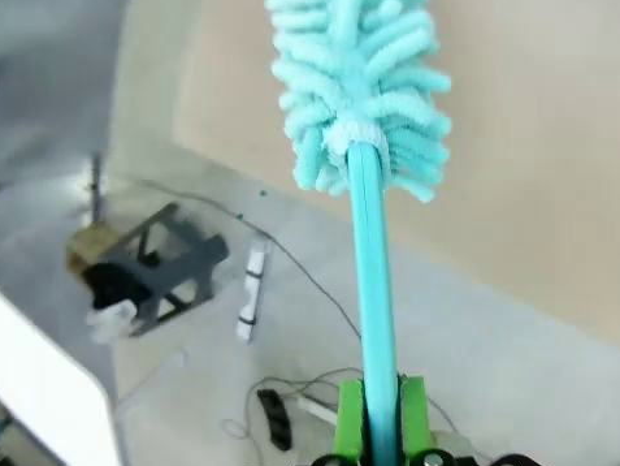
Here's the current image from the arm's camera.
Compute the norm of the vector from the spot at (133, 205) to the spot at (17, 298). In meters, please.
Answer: around 1.71 m
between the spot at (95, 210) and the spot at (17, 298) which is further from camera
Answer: the spot at (17, 298)
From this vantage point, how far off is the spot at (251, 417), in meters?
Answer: around 2.11 m
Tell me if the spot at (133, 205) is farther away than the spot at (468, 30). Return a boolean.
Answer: true
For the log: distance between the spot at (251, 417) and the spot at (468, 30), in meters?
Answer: around 2.07 m
